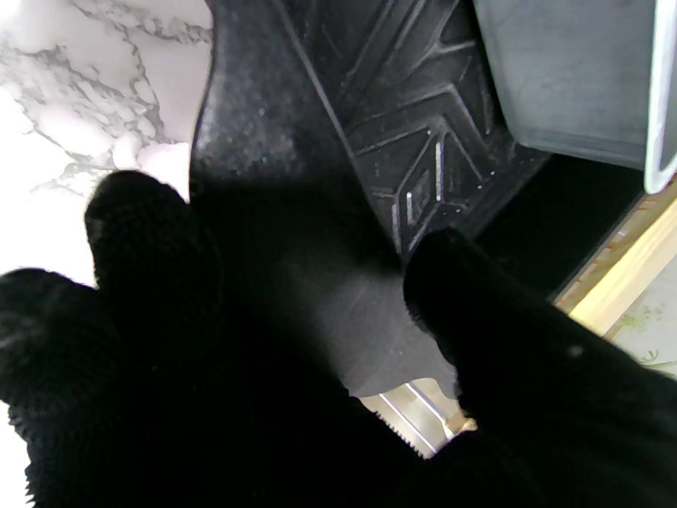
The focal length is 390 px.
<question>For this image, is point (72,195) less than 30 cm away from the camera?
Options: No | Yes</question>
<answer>Yes</answer>
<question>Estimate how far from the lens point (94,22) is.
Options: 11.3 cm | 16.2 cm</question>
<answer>16.2 cm</answer>
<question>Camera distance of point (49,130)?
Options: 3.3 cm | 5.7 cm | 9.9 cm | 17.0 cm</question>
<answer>17.0 cm</answer>
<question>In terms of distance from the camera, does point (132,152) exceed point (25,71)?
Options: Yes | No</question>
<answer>Yes</answer>
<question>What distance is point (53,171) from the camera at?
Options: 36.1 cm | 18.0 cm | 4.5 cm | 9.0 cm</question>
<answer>18.0 cm</answer>
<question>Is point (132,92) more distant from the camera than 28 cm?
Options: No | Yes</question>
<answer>No</answer>
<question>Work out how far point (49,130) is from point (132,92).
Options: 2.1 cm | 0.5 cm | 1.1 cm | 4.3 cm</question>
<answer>4.3 cm</answer>
